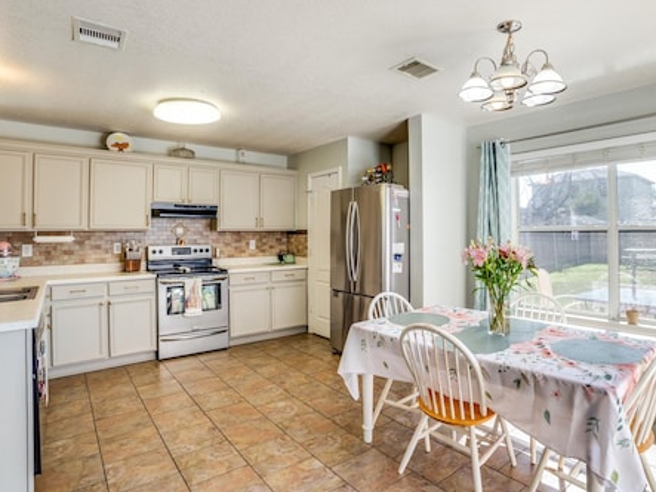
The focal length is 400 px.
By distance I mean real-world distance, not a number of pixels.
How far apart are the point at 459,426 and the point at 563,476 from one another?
0.55 meters

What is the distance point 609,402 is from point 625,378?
20 cm

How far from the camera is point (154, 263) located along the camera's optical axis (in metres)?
4.84

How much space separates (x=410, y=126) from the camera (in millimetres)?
3857

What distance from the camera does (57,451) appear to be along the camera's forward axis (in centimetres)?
271

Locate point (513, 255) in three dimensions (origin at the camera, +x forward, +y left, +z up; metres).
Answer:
(2.08, -1.02, -0.05)

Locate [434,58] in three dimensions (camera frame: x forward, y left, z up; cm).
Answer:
(251, -71, 123)

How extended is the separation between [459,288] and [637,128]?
211 cm

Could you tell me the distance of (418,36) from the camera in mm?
2253

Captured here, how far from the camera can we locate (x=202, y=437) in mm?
2773

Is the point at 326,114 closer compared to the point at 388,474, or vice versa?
the point at 388,474

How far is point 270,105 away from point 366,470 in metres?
2.95

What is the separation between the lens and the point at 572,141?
10.6ft

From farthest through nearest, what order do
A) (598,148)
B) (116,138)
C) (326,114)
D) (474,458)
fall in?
(116,138) > (326,114) > (598,148) > (474,458)

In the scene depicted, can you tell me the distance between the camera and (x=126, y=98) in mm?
3524

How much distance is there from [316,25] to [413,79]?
0.97 metres

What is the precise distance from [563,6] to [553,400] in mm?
1893

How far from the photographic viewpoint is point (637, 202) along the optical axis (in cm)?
297

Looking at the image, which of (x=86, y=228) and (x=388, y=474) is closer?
(x=388, y=474)

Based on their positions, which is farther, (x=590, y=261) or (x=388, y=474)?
(x=590, y=261)

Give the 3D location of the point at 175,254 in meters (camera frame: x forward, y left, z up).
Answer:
(4.95, 1.76, -0.09)

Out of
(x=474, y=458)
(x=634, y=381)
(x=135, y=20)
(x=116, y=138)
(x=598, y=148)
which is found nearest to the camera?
(x=634, y=381)

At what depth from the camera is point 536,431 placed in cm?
158
